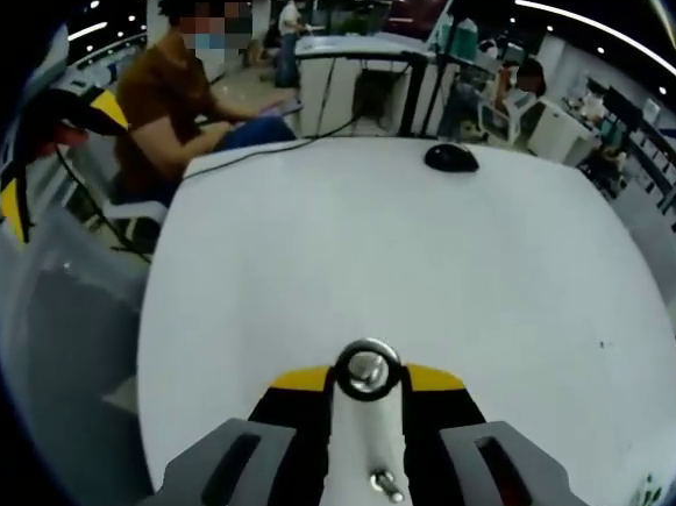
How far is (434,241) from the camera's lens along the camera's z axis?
28.4 cm

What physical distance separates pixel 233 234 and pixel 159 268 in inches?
4.22

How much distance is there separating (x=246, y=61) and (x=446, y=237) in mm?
5449

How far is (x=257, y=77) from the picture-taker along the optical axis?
11.385 feet

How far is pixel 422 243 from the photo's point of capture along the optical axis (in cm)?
28.0

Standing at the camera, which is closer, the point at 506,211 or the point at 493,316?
the point at 493,316

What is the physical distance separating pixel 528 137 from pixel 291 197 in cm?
341.1

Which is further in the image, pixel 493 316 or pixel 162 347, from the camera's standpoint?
pixel 493 316

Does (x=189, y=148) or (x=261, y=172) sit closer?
(x=261, y=172)

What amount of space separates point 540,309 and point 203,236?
43.3 centimetres

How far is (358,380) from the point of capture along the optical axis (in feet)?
0.40

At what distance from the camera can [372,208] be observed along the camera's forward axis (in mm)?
313

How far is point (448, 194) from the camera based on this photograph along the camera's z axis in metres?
0.34

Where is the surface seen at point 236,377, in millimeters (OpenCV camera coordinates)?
(-91, 108, 185)

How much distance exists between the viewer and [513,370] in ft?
0.61

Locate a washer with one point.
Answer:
[367,370]

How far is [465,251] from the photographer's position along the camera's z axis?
0.28m

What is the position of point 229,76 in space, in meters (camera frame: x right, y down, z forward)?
(-2.330, -3.641, 3.785)
